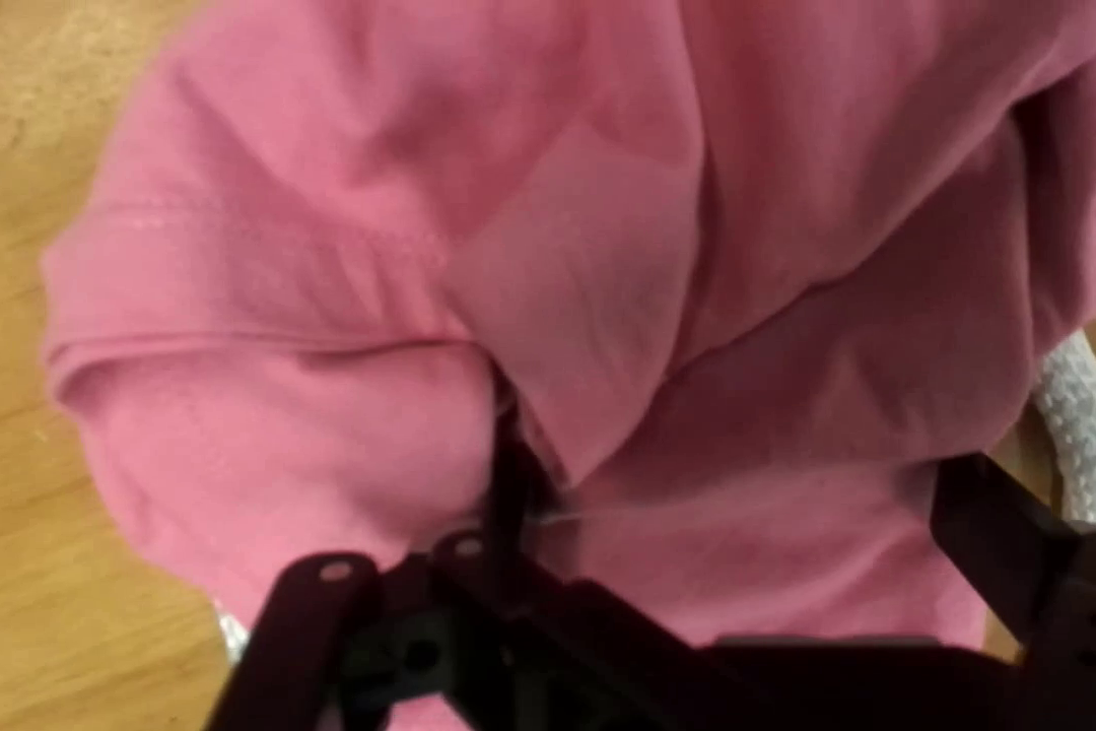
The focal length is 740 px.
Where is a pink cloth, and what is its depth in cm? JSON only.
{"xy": [765, 216], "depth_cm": 12.2}
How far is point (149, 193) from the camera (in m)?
0.102
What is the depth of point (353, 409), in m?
0.120
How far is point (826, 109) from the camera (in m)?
0.114
